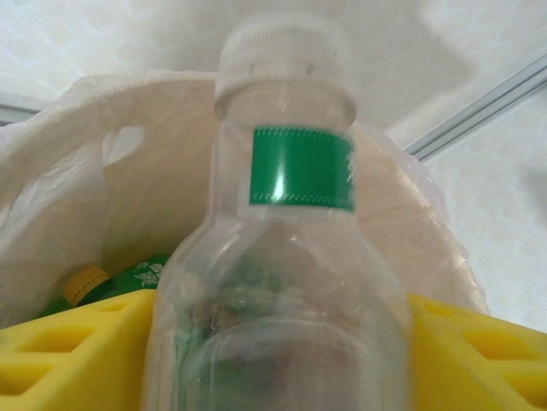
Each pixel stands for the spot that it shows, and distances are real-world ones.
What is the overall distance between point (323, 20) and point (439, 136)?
15.48 inches

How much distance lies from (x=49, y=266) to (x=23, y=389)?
13.4cm

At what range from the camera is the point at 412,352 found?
3.20 inches

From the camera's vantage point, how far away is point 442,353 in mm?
67

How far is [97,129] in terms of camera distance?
0.449 ft

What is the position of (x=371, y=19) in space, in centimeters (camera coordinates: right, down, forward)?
(11.5, -21.5, 38.6)

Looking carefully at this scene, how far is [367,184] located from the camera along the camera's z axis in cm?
23.4

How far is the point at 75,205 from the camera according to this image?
0.164 metres

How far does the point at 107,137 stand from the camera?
14.8cm

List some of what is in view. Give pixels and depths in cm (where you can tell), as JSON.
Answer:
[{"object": "clear bottle", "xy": [291, 171]}, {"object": "bin", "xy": [163, 145], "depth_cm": 18.9}]

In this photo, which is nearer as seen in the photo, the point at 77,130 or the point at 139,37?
the point at 77,130

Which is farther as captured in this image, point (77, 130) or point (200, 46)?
point (200, 46)

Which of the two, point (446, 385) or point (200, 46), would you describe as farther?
point (200, 46)

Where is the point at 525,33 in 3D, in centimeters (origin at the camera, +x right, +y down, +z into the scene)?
(34.7, -23.3, 45.5)

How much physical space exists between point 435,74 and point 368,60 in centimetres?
12.8

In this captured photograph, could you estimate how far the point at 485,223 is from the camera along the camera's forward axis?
1.928ft

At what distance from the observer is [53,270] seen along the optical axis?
0.182 m

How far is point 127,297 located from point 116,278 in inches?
7.83
